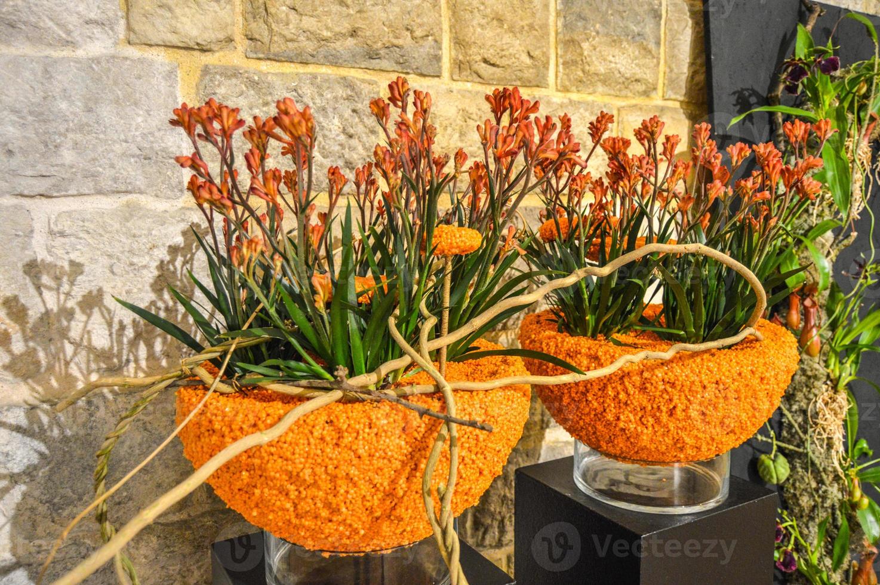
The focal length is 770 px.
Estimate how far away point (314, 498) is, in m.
0.991
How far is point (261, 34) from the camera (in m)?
1.471
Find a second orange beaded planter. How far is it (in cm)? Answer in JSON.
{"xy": [662, 409], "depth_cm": 121.7}
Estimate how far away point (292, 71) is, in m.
1.513
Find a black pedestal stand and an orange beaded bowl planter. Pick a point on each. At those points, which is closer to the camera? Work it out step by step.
Black pedestal stand: pixel (254, 564), depth ≈ 127.7 cm
Orange beaded bowl planter: pixel (354, 456), depth ≈ 98.2 cm
Compare the depths: 98.2 < 127.7
Closer: orange beaded bowl planter
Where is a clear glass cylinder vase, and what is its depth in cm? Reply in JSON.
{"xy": [354, 566], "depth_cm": 111.6}
